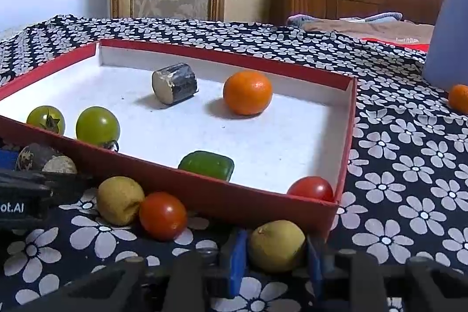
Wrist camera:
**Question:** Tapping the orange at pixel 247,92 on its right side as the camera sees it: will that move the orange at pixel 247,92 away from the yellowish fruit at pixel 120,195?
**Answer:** no

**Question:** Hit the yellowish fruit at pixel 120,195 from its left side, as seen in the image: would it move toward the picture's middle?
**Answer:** yes

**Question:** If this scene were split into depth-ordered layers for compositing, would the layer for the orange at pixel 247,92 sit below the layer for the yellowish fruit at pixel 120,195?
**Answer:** yes

